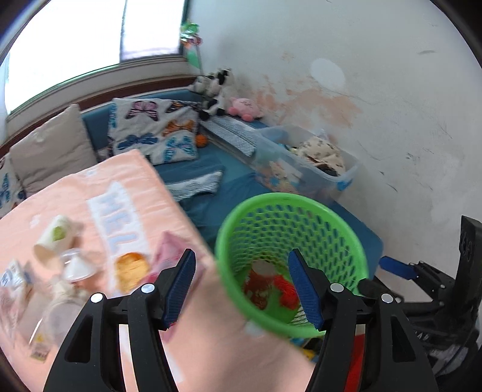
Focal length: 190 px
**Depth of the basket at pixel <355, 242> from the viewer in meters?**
0.304

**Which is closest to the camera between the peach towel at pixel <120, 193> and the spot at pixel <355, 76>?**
peach towel at pixel <120, 193>

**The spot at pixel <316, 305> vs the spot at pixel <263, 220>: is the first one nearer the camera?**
Yes.

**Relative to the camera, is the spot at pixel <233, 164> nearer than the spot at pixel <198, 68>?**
Yes.

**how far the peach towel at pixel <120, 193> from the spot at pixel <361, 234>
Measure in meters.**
0.919

